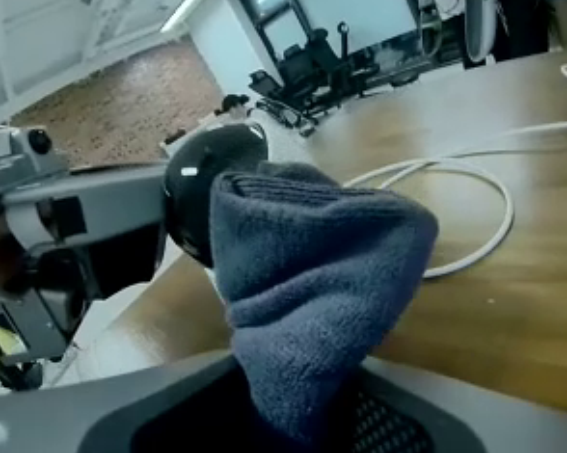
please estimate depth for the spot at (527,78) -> 0.26 metres
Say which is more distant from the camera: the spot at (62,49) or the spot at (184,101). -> the spot at (184,101)
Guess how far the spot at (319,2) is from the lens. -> 3.70 metres
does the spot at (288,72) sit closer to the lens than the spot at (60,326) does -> no
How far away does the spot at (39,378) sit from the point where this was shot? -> 1.77 metres
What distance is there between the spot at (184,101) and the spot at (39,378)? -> 4.83 metres
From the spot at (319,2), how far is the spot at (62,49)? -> 3.87 metres
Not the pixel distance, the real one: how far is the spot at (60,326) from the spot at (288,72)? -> 5.13 metres
